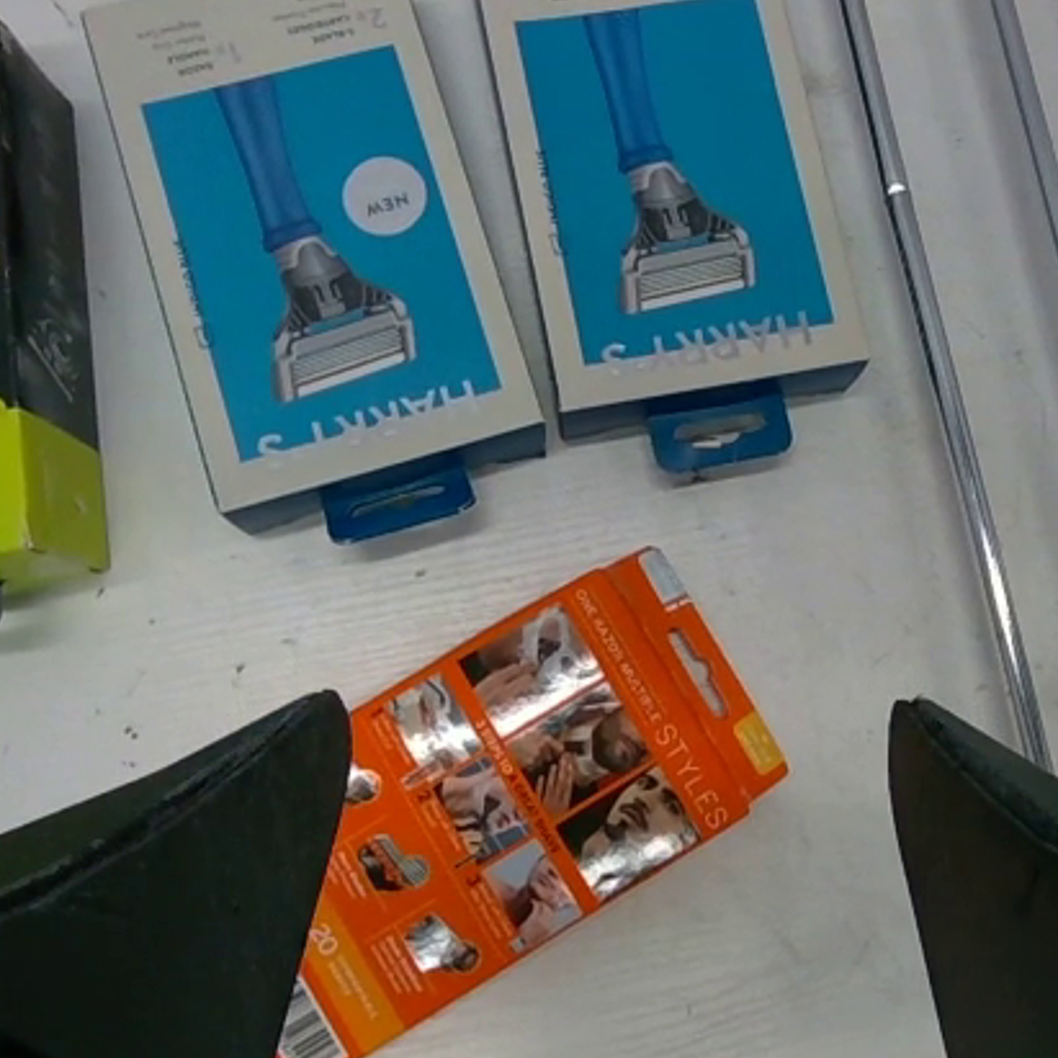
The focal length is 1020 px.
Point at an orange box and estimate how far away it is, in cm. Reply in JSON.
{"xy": [549, 765], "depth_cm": 33.4}
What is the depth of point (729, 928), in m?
0.358
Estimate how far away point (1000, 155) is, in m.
0.405
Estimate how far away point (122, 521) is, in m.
0.360
